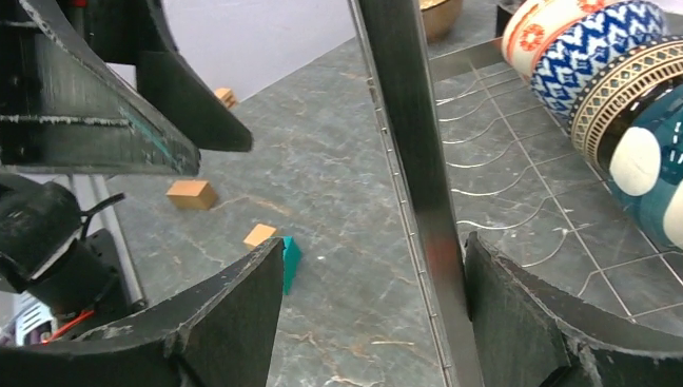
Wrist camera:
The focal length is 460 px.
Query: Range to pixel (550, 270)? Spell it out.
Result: Thirty-five centimetres.
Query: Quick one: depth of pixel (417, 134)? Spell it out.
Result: Ten centimetres.
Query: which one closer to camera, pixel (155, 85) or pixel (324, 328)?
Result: Pixel (155, 85).
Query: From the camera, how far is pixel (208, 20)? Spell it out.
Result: Seventy-one centimetres.
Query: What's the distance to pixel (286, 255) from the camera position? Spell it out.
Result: Forty-three centimetres.
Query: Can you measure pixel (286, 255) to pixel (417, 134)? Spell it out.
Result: Thirty-four centimetres.
